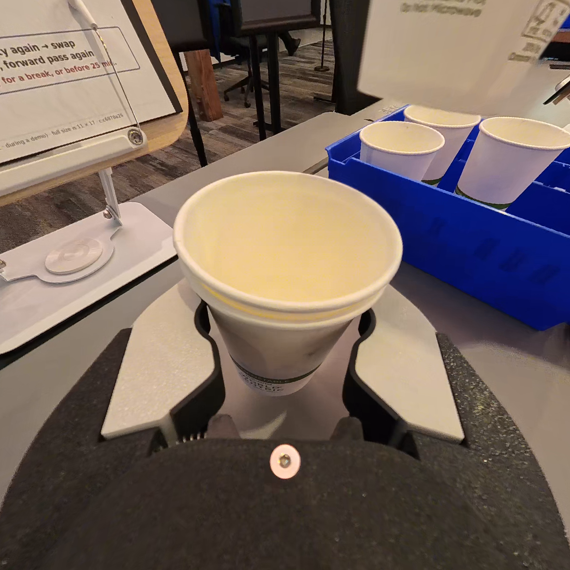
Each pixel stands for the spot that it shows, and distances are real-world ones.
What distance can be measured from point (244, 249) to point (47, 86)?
19.8cm

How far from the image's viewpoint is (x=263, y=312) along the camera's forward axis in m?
0.075

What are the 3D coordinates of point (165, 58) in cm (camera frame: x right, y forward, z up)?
(-10.9, 23.2, 20.8)

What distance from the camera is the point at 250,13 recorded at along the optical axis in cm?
59.4

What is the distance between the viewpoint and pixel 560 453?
0.179 m

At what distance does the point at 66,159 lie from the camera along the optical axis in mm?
187

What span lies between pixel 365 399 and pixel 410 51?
119mm

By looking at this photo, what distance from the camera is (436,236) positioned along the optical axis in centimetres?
25.2

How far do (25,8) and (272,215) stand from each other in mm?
225

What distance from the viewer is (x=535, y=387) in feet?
0.685

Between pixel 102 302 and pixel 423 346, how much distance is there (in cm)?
31.8

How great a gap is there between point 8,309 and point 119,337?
30.3cm

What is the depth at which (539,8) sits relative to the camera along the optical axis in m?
0.074

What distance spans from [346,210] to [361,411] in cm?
9.3

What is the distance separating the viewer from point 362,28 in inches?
35.05

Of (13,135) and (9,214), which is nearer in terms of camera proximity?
(13,135)

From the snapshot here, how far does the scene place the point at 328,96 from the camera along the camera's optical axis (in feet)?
10.013

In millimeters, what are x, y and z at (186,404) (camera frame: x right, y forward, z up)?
(-25, 63, -30)

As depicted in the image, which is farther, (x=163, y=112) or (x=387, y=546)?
(x=163, y=112)

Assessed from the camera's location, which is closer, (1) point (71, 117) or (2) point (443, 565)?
(2) point (443, 565)

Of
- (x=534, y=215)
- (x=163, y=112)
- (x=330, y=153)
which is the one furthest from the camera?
(x=534, y=215)

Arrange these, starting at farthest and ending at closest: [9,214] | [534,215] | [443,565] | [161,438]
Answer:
[9,214] → [534,215] → [161,438] → [443,565]

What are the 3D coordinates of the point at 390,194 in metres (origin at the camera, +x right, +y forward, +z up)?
(0.111, 0.258, 0.094)
